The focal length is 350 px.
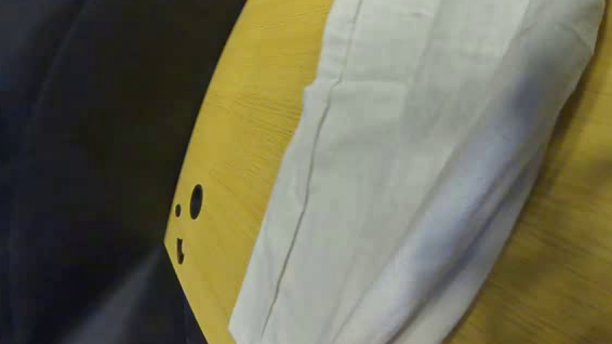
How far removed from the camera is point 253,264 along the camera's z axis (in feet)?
0.999

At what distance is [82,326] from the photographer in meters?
0.503

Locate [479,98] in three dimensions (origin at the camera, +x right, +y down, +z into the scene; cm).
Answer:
(7.8, -4.1, 14.2)

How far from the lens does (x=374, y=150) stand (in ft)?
0.695

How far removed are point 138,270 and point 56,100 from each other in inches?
16.73

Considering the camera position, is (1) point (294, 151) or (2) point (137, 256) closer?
(1) point (294, 151)

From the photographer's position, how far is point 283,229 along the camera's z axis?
27.6 centimetres

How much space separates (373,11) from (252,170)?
21.8cm

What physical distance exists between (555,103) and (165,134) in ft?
1.898

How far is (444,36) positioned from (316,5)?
9.55 inches

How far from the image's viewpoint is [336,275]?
20.9 centimetres

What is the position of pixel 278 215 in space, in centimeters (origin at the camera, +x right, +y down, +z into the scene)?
(-2.3, 4.2, 28.8)

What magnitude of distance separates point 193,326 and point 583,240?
27.44 inches

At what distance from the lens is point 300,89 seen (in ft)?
1.082

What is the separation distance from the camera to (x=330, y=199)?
0.236 metres

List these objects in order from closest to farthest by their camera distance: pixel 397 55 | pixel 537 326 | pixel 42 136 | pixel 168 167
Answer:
pixel 537 326, pixel 397 55, pixel 42 136, pixel 168 167

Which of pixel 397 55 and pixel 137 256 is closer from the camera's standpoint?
pixel 397 55

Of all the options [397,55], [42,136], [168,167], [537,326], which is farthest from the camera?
[168,167]

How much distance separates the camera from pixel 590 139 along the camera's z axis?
0.107 meters

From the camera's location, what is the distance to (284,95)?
353 mm

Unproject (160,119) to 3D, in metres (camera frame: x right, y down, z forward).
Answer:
(-0.246, -0.109, 0.552)

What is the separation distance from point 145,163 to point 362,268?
0.496 metres

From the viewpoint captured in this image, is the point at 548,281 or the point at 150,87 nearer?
the point at 548,281
